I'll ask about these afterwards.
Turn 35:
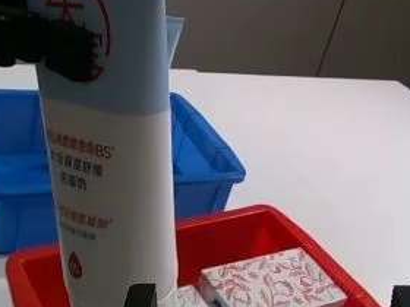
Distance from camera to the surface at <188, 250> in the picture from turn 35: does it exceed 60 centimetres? no
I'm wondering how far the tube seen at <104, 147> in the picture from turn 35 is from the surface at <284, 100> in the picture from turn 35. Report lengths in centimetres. about 69.1 centimetres
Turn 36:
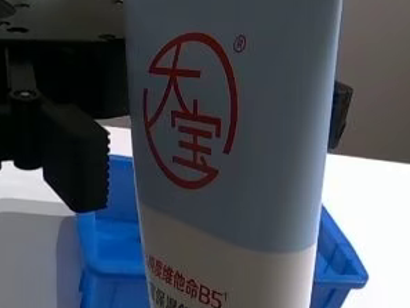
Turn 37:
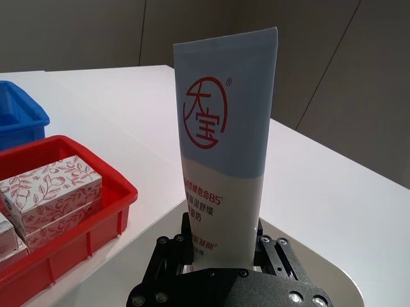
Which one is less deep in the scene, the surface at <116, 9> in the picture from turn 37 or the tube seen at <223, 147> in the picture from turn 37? the tube seen at <223, 147> in the picture from turn 37
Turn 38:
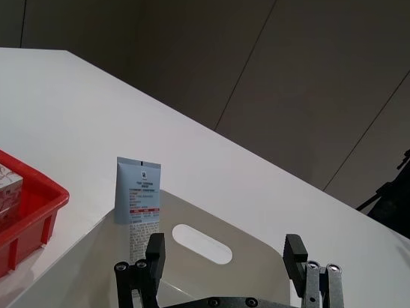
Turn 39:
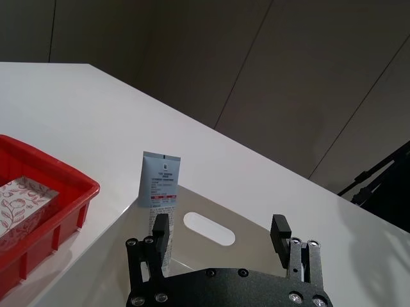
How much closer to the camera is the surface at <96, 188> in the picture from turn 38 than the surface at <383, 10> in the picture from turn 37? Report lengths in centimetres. 76.5 centimetres
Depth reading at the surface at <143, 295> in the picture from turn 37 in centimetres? about 10.6 centimetres
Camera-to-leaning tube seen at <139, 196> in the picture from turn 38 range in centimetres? about 31.5 centimetres
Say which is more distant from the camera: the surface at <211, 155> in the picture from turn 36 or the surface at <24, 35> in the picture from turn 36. the surface at <24, 35> in the picture from turn 36
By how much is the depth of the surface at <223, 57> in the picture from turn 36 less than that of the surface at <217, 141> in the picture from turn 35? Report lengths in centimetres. 48.9 centimetres
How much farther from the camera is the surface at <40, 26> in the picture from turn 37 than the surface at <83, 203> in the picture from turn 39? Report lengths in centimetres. 84.1 centimetres
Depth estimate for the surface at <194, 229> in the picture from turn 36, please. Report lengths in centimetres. about 12.3 centimetres
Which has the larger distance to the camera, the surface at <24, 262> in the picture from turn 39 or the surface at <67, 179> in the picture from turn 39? the surface at <67, 179> in the picture from turn 39
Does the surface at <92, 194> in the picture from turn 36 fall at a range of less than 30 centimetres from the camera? yes
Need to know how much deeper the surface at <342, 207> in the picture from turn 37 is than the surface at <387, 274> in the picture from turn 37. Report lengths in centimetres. about 11.2 centimetres
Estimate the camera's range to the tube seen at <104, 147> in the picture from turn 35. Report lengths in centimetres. about 24.4 centimetres
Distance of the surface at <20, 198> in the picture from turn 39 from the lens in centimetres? about 31.9 centimetres
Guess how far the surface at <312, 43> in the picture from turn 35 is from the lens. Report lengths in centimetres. about 184.9 centimetres
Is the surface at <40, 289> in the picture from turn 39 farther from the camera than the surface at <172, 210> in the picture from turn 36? yes
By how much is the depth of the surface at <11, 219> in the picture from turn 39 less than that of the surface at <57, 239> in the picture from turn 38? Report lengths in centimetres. 9.4 centimetres
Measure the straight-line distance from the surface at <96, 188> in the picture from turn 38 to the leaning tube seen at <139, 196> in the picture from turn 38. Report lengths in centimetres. about 23.8 centimetres
